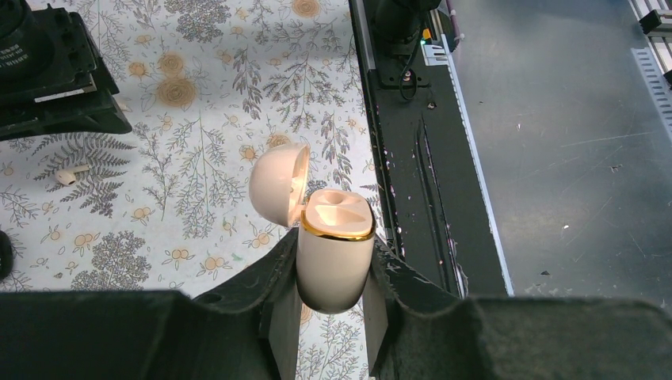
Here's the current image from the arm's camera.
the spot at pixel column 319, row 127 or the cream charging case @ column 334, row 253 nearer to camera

The cream charging case @ column 334, row 253.

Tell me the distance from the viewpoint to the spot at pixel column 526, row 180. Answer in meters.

About 0.454 meters.

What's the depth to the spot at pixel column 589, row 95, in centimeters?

About 52.0 centimeters.

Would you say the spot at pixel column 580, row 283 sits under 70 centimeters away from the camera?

Yes.

